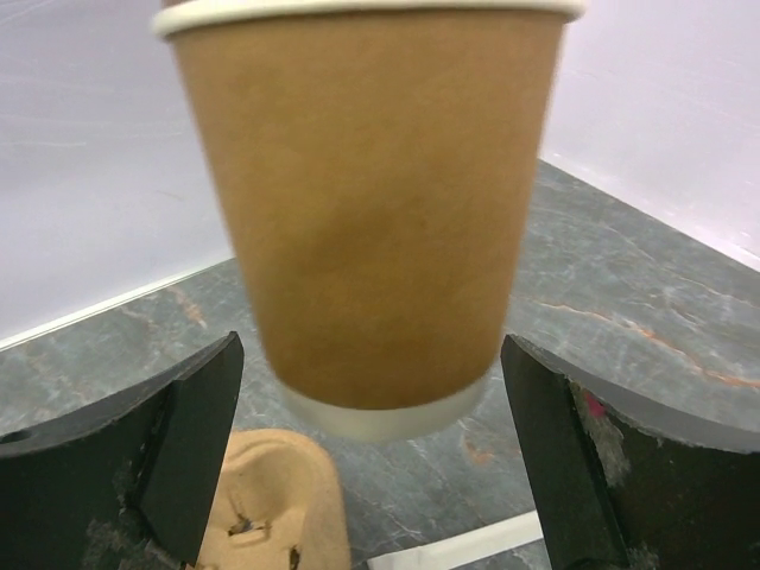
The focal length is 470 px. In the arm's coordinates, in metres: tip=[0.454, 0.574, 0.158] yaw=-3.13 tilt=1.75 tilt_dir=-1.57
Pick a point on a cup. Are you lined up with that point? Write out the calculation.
Cup: at (371, 127)
Going straight down, the gripper lands at: (385, 530)
Offset right in the image ≈ 0.004 m
Offset up in the image ≈ -0.028 m (as if seen from straight overhead; perspective puts the point's pixel above the landing spot)
Image right, in the arm's axes = (cos(yaw), sin(yaw)) = (cos(-3.13), sin(-3.13)) = (-1.000, -0.012)
Image up, in the arm's axes = (-sin(yaw), cos(yaw)) = (0.012, -1.000)
Move = offset right · image right + offset up · image up = 0.004 · (-1.000, -0.012) + (-0.028) · (0.012, -1.000) = (-0.004, 0.028) m
Goal = tip + move = (0.454, 0.574) + (-0.004, 0.028) = (0.450, 0.602) m
Distance to move = √((-0.004)² + 0.028²) = 0.028 m
Lined up (within 0.02 m)? 0.028 ≥ 0.02, so no
